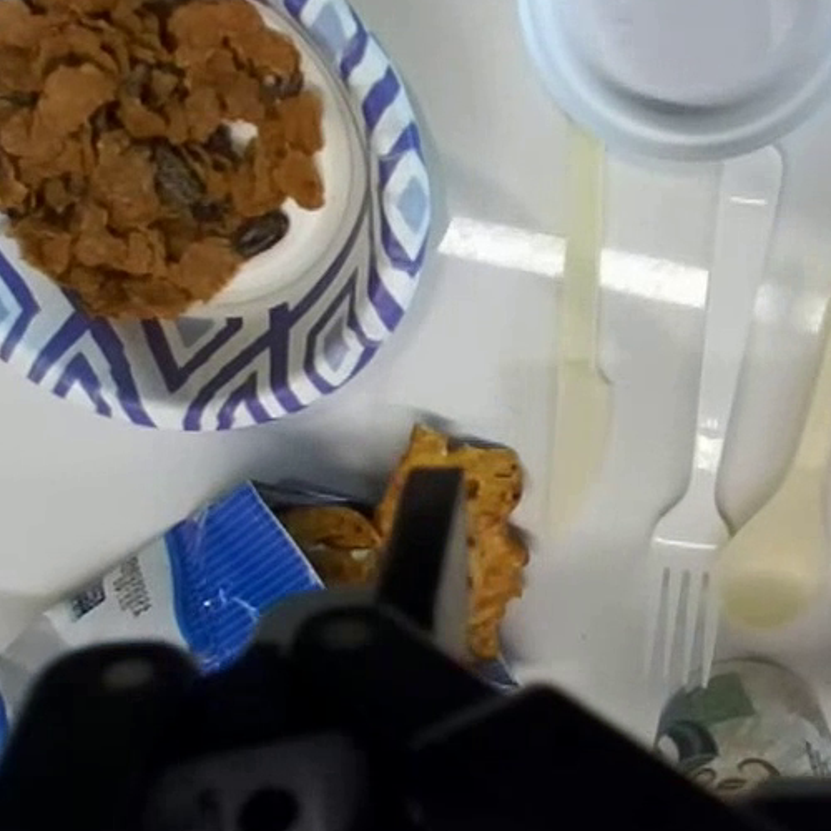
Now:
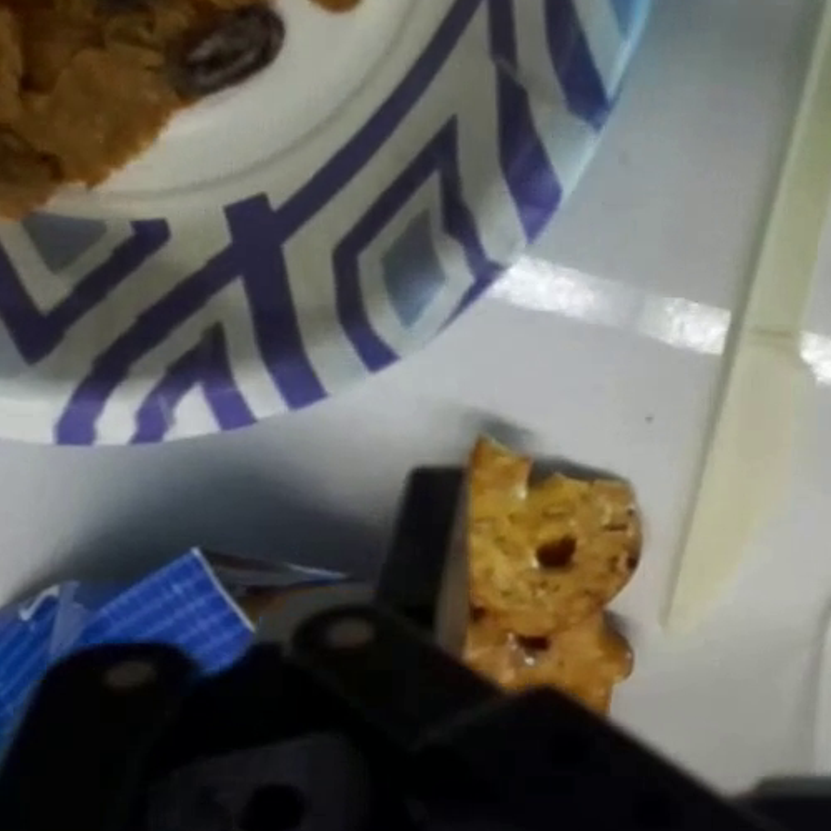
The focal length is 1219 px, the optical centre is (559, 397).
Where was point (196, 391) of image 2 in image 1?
[242, 404]
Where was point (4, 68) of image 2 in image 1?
[156, 254]
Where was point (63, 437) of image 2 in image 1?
[186, 427]
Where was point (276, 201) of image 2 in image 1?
[291, 306]
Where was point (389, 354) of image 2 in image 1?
[330, 386]
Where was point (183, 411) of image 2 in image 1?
[238, 414]
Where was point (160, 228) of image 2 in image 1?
[239, 321]
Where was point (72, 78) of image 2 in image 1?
[189, 255]
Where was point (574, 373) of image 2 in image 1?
[469, 387]
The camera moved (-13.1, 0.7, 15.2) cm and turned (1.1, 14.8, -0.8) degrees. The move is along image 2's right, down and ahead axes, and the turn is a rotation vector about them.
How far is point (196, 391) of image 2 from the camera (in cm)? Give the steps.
In image 1: (242, 404)
Lens distortion: small
Corrected for the turn = (242, 404) rotated by (-1.1, -14.8, 0.8) degrees = (-128, 422)
Disparity in x = -128 − 196 = -324 px
Pixels from centre = -128 − 559 = -687 px
Depth = (focal length × move right − pixels from centre × move ahead) / disparity = (1219 × (-13.1) − (-687) × 15.2) / (-324) = (-15968.9 − (-10442.4)) / (-324) = -5526.5 / (-324) = 17.1 cm
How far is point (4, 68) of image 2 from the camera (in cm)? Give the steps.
In image 1: (156, 254)
Lens distortion: small
Corrected for the turn = (156, 254) rotated by (-1.1, -14.8, 0.8) degrees = (-232, 252)
Disparity in x = -232 − 4 = -236 px
Pixels from centre = -232 − 559 = -791 px
Depth = (focal length × move right − pixels from centre × move ahead) / disparity = (1219 × (-13.1) − (-791) × 15.2) / (-236) = (-15968.9 − (-12023.2)) / (-236) = -3945.7 / (-236) = 16.7 cm
